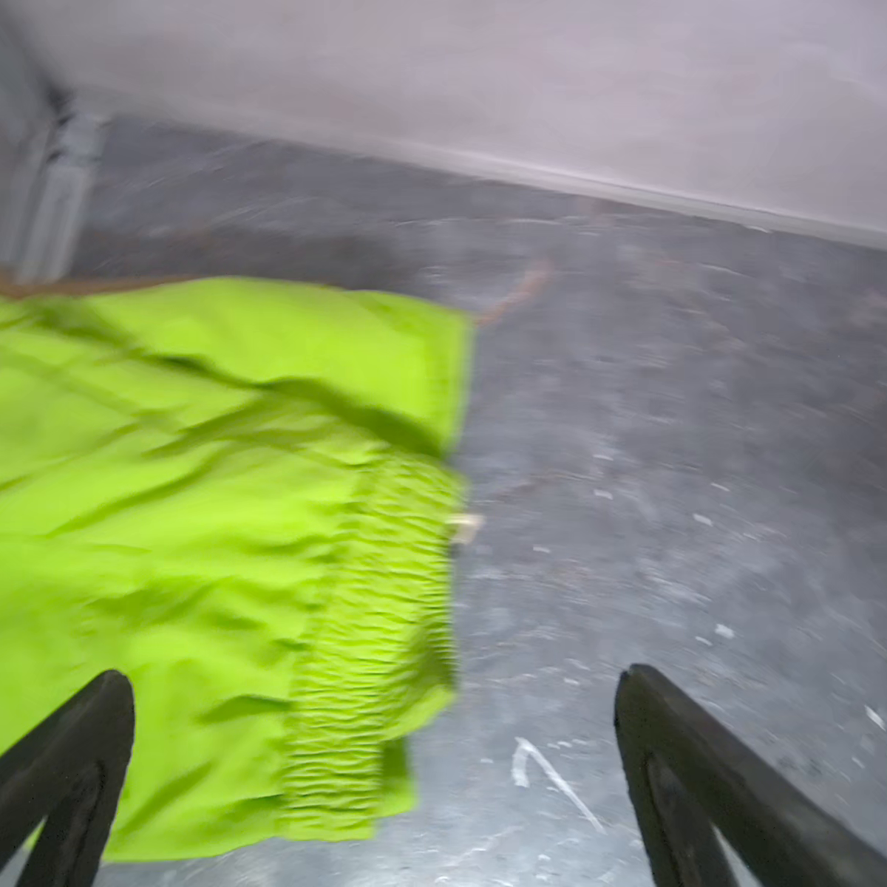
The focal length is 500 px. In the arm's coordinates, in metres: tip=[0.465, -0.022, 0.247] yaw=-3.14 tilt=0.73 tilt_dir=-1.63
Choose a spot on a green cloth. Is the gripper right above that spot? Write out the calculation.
Green cloth: at (192, 500)
Spot straight below the gripper: (353, 621)
Offset right in the image ≈ -0.078 m
Offset up in the image ≈ 0.053 m
Image right, in the arm's axes = (cos(yaw), sin(yaw)) = (cos(-3.14), sin(-3.14)) = (-1.000, -0.002)
Image up, in the arm's axes = (-sin(yaw), cos(yaw)) = (0.002, -1.000)
Move = offset right · image right + offset up · image up = -0.078 · (-1.000, -0.002) + 0.053 · (0.002, -1.000) = (0.078, -0.053) m
Target = tip + move = (0.465, -0.022) + (0.078, -0.053) = (0.543, -0.075) m
Distance to move = √(0.078² + (-0.053)²) = 0.094 m
Lined up (within 0.02 m)? 0.094 ≥ 0.02, so no
